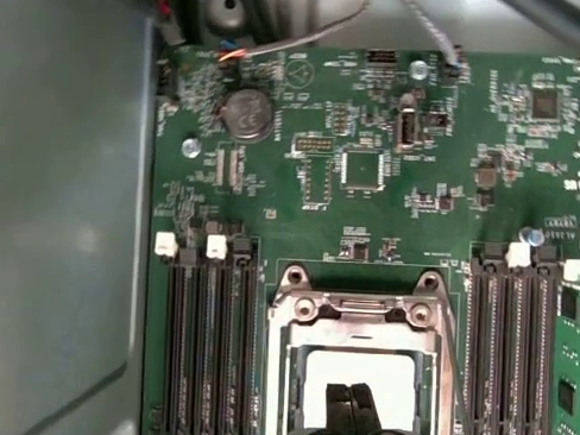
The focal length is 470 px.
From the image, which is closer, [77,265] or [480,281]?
[77,265]

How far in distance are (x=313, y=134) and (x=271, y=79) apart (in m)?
0.03

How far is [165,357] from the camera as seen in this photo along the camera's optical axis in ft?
0.66

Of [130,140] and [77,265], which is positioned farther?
[130,140]

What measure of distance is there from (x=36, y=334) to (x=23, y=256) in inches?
0.94

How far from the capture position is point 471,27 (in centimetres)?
20.3

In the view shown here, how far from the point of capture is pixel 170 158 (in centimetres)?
20.4

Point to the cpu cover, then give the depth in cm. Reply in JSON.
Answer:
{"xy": [359, 316], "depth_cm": 18.8}

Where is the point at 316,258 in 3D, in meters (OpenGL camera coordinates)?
(0.011, -0.017, -0.196)

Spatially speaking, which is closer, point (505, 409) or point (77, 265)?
point (77, 265)

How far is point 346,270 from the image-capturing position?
0.19m

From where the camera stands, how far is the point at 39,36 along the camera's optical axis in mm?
131

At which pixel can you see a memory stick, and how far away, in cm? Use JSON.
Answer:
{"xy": [577, 382], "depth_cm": 16.2}

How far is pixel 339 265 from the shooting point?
0.639 ft

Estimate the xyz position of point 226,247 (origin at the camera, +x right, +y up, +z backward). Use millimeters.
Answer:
(-24, -12, -185)

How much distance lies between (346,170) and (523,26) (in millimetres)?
103

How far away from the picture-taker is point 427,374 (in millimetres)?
186

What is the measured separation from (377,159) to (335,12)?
0.07m

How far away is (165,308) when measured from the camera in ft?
0.65
